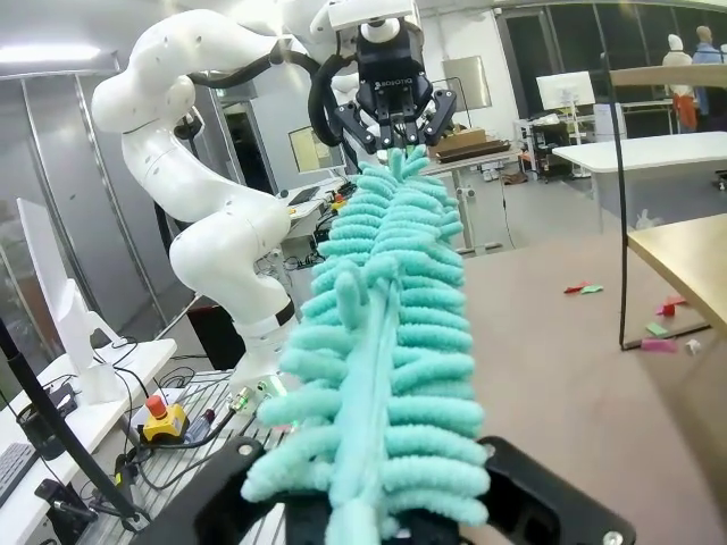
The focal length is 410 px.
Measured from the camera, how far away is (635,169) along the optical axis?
123.9 cm

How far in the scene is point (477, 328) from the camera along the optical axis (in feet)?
1.99

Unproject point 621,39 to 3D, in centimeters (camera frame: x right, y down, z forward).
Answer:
(421.9, -401.5, 484.8)

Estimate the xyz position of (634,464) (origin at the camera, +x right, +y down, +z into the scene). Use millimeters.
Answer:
(259, 174, 304)

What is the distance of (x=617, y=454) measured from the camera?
32.3 centimetres

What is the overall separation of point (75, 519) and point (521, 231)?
3487mm

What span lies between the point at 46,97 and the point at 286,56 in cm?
296.4

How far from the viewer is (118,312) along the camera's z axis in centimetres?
303.2

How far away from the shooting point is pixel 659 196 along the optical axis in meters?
2.53

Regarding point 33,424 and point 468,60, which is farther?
point 468,60

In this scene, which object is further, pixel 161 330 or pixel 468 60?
pixel 468 60

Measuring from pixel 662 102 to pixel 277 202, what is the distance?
23.828 ft

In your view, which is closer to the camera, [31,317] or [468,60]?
[31,317]

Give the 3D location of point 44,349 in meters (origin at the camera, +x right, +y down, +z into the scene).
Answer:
(-2.129, 0.434, 2.100)

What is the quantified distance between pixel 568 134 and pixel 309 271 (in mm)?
4106

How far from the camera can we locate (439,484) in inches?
3.09

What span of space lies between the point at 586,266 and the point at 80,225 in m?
3.33

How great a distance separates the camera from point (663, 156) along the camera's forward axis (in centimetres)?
127.6

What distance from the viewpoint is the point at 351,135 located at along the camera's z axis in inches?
16.56

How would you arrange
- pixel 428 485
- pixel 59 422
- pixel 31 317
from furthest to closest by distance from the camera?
pixel 31 317 → pixel 59 422 → pixel 428 485

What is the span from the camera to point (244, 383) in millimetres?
753

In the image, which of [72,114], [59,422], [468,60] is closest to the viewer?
[59,422]

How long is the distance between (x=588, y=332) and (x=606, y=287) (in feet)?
0.44
